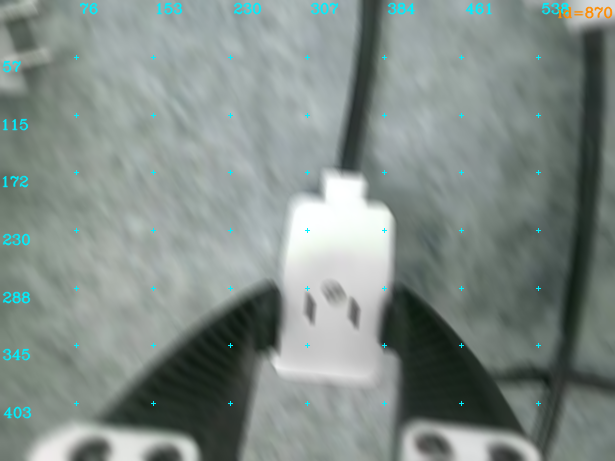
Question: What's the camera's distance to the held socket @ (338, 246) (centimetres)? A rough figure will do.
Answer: 12

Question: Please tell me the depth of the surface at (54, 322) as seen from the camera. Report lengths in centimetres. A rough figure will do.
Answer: 14

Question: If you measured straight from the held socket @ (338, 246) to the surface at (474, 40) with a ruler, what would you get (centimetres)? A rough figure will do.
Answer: 7

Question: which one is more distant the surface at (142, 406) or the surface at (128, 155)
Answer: surface at (128, 155)

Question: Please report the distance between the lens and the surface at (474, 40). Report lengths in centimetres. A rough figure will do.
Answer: 12

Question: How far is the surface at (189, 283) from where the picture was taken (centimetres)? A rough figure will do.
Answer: 14

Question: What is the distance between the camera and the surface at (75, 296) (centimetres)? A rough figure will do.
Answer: 14

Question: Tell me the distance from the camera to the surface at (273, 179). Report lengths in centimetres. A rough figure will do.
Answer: 13

